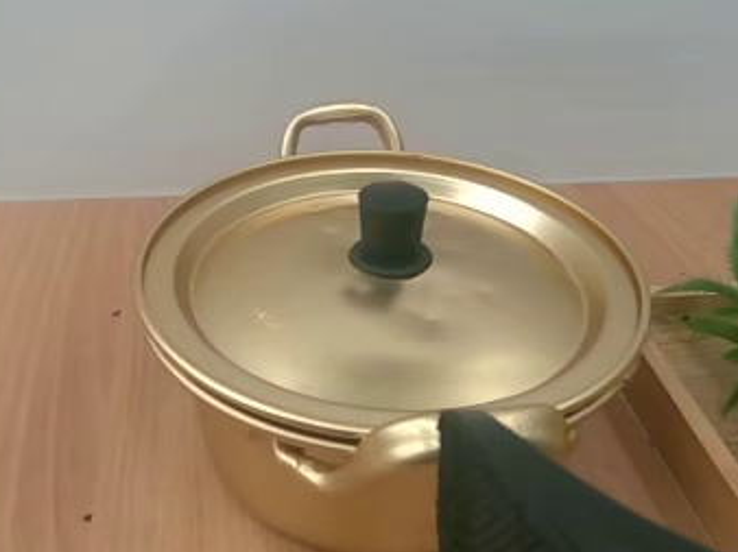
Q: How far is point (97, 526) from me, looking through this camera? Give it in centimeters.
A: 28.1 cm
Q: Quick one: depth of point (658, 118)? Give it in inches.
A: 19.9 in
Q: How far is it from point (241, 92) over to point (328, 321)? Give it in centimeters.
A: 22.9 cm
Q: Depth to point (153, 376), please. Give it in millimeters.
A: 349 mm
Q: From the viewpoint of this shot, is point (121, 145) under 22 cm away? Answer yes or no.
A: no
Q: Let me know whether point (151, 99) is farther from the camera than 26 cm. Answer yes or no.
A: yes
